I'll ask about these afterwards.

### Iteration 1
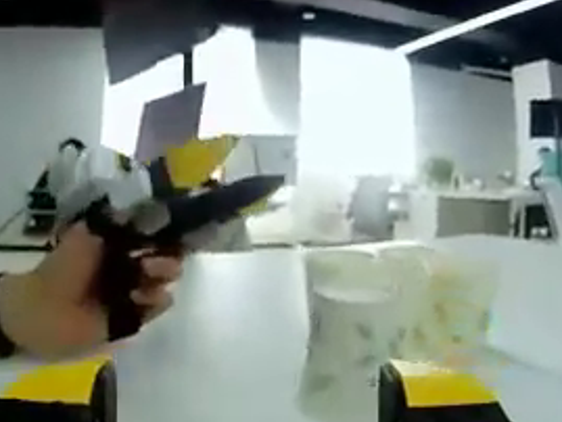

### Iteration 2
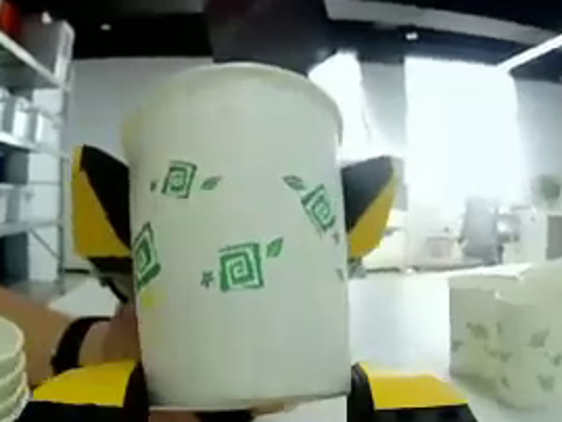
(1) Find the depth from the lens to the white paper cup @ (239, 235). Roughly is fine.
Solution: ~0.1 m
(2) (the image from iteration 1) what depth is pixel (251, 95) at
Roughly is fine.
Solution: ~4.9 m
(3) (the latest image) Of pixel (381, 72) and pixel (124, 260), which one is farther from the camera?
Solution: pixel (381, 72)
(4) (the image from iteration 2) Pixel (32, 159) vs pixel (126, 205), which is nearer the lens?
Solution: pixel (126, 205)
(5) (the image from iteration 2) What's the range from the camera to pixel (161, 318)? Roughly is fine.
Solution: ~0.1 m
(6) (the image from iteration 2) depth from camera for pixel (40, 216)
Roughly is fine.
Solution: ~3.2 m
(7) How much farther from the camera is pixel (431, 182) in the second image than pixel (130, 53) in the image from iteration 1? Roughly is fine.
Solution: 3.9 m
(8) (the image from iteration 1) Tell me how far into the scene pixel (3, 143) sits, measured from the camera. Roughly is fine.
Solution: ~4.0 m
